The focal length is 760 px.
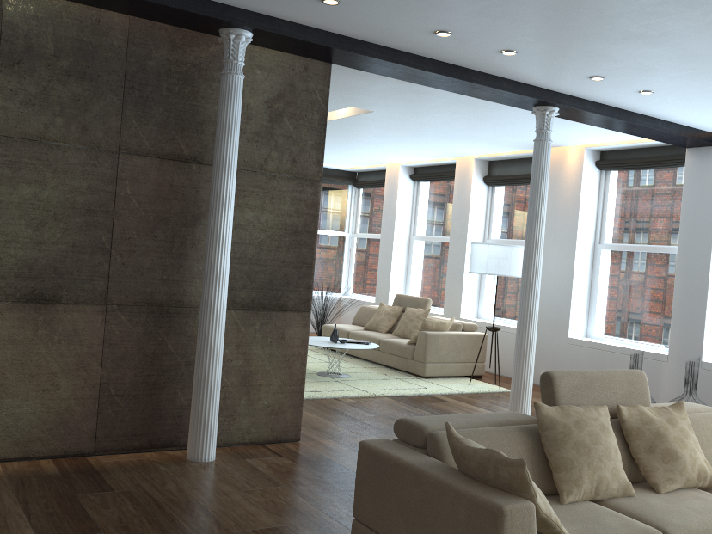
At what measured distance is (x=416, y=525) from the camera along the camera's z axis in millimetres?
3223

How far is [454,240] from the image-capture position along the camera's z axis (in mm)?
11282

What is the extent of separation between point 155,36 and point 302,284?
2036 mm

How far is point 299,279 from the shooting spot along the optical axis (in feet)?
18.9

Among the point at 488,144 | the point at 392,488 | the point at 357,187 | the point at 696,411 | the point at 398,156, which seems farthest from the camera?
the point at 357,187

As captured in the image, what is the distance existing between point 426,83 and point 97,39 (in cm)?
257

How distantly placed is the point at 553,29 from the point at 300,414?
10.8 ft

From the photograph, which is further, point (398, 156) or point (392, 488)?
point (398, 156)

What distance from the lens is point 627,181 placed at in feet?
30.2

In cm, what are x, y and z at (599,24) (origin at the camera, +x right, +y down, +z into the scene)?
(149, -148, 465)

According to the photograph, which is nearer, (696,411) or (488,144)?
(696,411)

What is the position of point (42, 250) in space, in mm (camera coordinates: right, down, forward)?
(-1966, -103, 4787)

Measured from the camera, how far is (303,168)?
18.8 ft

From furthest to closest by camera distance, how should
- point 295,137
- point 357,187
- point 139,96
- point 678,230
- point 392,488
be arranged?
point 357,187 → point 678,230 → point 295,137 → point 139,96 → point 392,488

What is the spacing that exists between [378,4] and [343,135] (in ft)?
17.4

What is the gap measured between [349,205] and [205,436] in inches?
375

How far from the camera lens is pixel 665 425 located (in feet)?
13.4

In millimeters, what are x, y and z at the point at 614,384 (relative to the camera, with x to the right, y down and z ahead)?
(1422, 648, 4198)

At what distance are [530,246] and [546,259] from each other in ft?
10.4

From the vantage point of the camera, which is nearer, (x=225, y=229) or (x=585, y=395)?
(x=585, y=395)

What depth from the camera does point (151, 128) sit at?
511 cm

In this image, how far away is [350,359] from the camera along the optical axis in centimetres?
1046

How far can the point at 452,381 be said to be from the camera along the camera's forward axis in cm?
934
